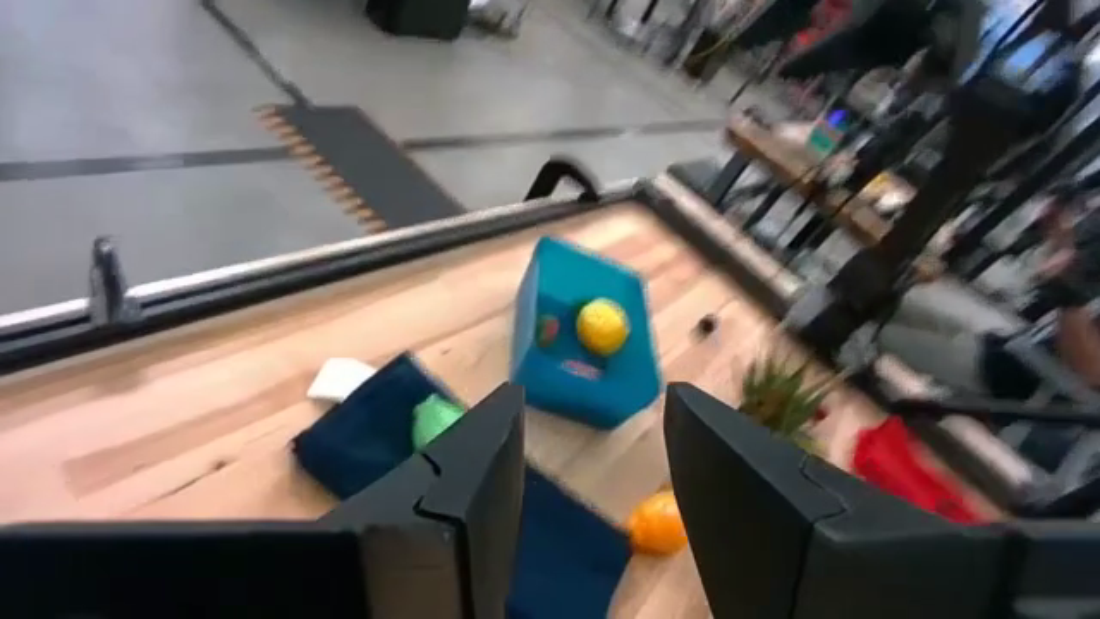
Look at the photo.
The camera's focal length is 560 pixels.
What distance is the lemon at [602, 318] from the camera at? Answer in centimeters. Tell me briefly. Its depth is about 56.7 centimeters.
Before I do anything, I need to know how wide the lemon at [602, 318] is. Answer in centimeters. Tell me briefly. Around 5.3 centimeters across.
How far away from the viewer does the dark blue cloth at [353, 446] sit? Answer in centimeters. Tell me briefly. It's about 37.9 centimeters away.
